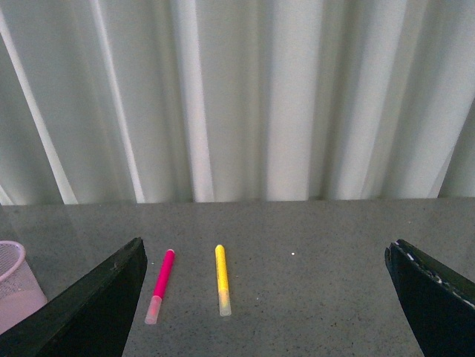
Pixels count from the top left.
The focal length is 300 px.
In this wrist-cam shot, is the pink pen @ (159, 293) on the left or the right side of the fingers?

I'd say left.

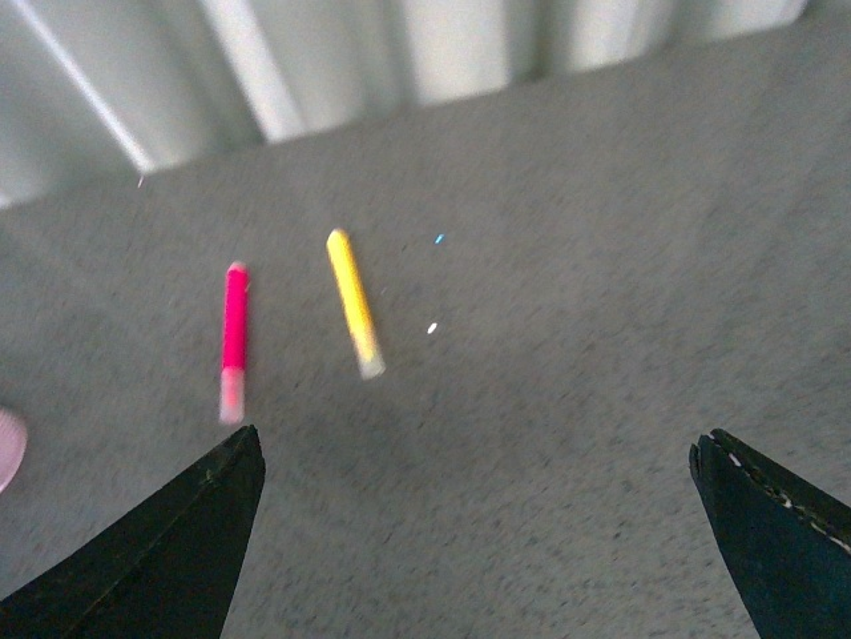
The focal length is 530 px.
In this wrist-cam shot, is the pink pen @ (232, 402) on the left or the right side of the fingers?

I'd say left.

